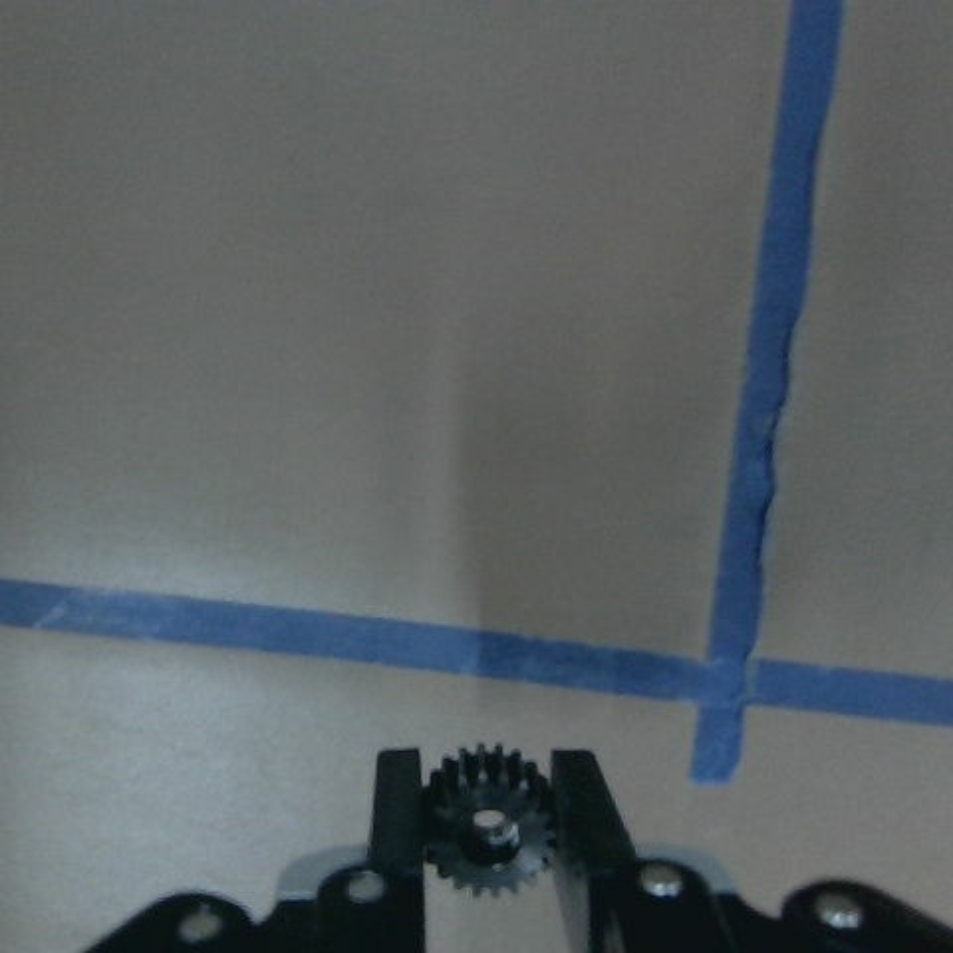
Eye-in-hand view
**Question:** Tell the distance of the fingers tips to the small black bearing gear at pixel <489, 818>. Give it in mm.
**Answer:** 17 millimeters

